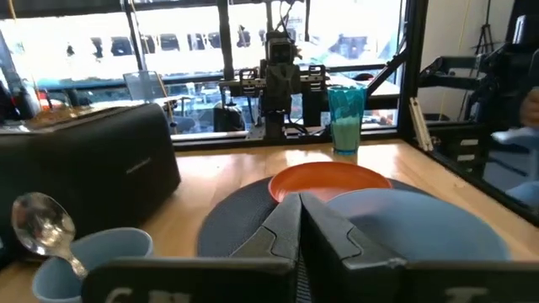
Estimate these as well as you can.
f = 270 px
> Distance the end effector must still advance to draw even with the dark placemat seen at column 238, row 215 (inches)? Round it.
11 inches
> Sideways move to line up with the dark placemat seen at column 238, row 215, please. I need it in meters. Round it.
Left 0.06 meters
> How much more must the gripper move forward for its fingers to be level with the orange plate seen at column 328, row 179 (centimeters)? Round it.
38 centimeters
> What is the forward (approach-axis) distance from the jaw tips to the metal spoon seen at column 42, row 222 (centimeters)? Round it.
8 centimeters
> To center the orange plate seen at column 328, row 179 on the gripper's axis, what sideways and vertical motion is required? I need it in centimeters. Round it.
Right 10 centimeters, down 17 centimeters
